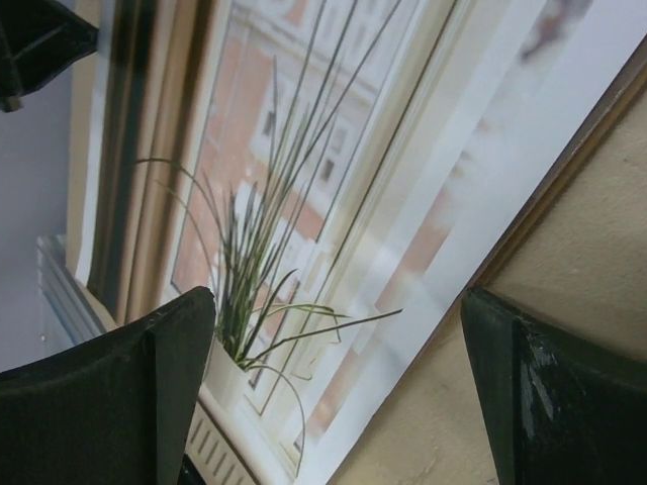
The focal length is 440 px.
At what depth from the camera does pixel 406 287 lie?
0.174m

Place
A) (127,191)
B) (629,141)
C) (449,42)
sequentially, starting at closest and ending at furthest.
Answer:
(629,141)
(449,42)
(127,191)

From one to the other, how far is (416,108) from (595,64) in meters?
0.057

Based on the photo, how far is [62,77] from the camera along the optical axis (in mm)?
405

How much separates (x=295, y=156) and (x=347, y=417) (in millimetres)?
128

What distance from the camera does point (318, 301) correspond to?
0.688 feet

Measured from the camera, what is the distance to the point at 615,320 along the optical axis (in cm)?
12.7

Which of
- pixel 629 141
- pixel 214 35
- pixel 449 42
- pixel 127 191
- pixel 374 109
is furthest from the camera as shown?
pixel 127 191

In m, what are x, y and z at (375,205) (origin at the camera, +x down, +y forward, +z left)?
(-0.015, 0.176, -0.021)

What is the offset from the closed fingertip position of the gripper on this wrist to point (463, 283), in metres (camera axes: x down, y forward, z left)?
(-0.003, 0.007, -0.046)

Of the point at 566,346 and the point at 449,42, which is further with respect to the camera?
the point at 449,42

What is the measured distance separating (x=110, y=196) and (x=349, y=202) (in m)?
0.239

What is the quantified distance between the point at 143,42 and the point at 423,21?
0.194m

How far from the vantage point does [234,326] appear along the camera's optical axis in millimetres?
265

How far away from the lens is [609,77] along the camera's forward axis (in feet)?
0.379

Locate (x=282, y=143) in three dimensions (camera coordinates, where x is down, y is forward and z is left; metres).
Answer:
(-0.046, 0.205, 0.019)

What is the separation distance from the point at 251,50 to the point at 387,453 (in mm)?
199

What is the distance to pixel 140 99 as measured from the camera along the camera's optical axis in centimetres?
28.5

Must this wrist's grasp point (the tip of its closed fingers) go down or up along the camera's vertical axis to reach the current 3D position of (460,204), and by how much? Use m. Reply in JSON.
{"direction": "up", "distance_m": 0.031}

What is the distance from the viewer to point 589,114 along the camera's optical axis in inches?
4.74

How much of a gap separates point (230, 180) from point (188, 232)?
61mm

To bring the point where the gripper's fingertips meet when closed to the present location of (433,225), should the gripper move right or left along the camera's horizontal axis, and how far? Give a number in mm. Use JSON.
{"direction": "right", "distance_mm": 36}

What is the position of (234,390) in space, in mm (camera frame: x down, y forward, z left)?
(95, 282, 57)

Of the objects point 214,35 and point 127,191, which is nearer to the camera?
point 214,35

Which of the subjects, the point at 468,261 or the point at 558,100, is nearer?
the point at 558,100

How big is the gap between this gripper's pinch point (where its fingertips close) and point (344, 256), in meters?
0.045

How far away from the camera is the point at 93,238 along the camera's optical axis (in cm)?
38.9
